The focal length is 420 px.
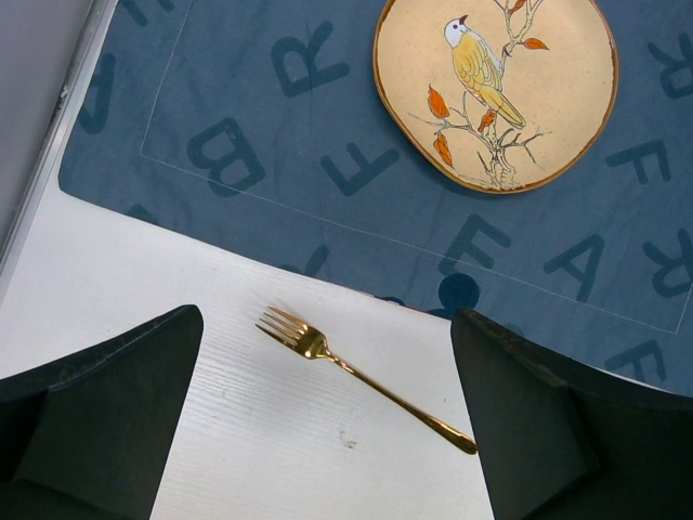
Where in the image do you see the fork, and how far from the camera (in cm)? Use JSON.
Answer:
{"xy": [363, 377], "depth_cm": 33.9}

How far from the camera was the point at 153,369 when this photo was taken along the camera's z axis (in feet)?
0.37

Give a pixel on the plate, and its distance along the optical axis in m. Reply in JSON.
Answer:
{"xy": [495, 92], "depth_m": 0.346}

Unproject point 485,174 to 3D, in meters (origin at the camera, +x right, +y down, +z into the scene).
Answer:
(0.115, -0.074, 0.338)

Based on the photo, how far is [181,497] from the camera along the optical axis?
1.064 feet

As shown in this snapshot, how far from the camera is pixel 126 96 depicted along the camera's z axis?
318 mm

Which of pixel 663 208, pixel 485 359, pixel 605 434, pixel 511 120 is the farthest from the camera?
pixel 663 208

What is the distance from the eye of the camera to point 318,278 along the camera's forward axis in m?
0.34

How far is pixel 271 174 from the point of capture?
1.086 feet

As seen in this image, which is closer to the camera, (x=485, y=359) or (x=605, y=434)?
(x=605, y=434)

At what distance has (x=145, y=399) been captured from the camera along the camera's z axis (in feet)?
0.35

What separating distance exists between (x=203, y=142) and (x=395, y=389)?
248mm

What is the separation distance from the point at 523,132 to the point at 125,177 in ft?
1.05

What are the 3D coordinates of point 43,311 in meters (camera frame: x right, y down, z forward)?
(-0.223, 0.033, 0.313)

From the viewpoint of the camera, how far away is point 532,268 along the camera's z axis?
0.35 metres

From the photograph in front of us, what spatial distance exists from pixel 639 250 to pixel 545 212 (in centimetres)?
9.5

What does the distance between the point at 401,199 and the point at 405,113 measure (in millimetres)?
67

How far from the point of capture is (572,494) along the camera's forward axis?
74 millimetres

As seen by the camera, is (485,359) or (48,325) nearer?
(485,359)
